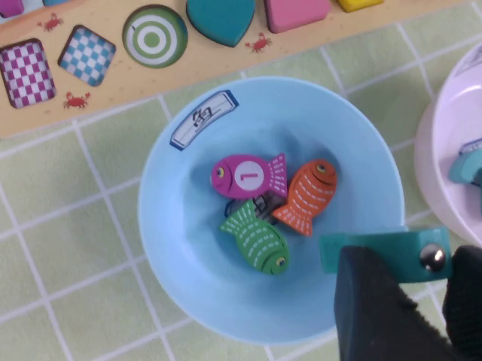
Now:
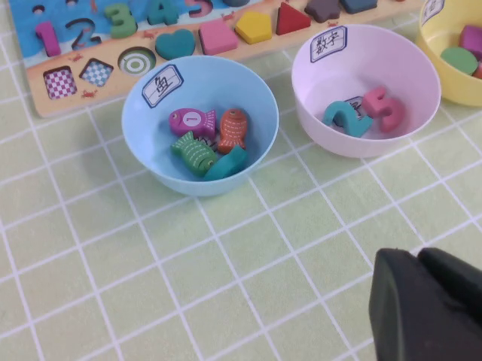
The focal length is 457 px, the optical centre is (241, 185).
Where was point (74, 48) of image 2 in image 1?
[47, 2]
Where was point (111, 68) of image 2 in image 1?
[112, 46]
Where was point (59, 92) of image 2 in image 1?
[27, 90]
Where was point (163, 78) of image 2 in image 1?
[207, 109]
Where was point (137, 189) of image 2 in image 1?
hidden
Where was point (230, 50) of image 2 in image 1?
[315, 23]
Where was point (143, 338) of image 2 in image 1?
out of view
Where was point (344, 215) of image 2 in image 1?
hidden
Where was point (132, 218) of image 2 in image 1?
[151, 329]
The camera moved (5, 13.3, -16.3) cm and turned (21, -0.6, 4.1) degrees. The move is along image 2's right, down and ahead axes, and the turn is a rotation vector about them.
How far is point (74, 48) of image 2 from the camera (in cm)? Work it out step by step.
Same point in image 1: (47, 2)
Lens distortion: small
With the camera's turn undone = (47, 2) rotated by (-21, 0.6, -4.1) degrees = (59, 192)
Shift in y = 192 − 48 = 144 px
Pixels from centre = 192 − 185 = 7 px
Depth = (focal length × move down − pixels from centre × move ahead) ÷ shift = (457 × 13.3 − 7 × (-16.3)) ÷ 144 = (6078.1 − (-114.1)) ÷ 144 = 6192.2 ÷ 144 = 43.0 cm
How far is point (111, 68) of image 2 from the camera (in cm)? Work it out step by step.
Same point in image 1: (112, 46)
Lens distortion: small
With the camera's turn undone = (112, 46) rotated by (-21, 0.6, -4.1) degrees = (119, 227)
Shift in y = 227 − 68 = 159 px
Pixels from centre = 227 − 185 = 42 px
Depth = (focal length × move down − pixels from centre × move ahead) ÷ shift = (457 × 13.3 − 42 × (-16.3)) ÷ 159 = (6078.1 − (-684.6)) ÷ 159 = 6762.7 ÷ 159 = 42.5 cm
